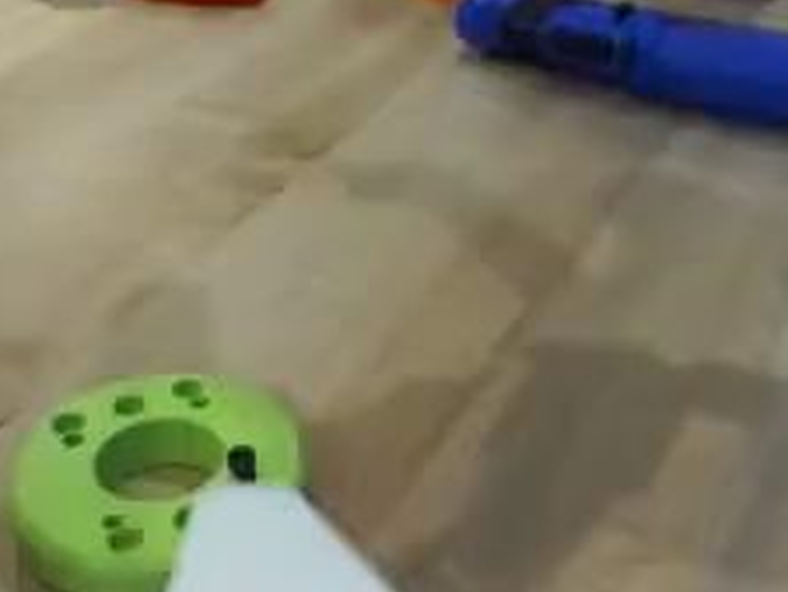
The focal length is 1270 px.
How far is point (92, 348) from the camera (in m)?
0.462
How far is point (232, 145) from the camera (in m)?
0.592
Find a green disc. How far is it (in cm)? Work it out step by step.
Location: (166, 436)
Opposite edges: (32, 571), (243, 387)
Apparent span = sqrt((243 - 32)**2 + (571 - 387)**2) = 280 px
Physical span ~ 8.6 cm
Depth = focal length * physical span / apparent span = 1270 * 8.6 / 280 = 39.0 cm
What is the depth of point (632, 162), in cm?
60.0
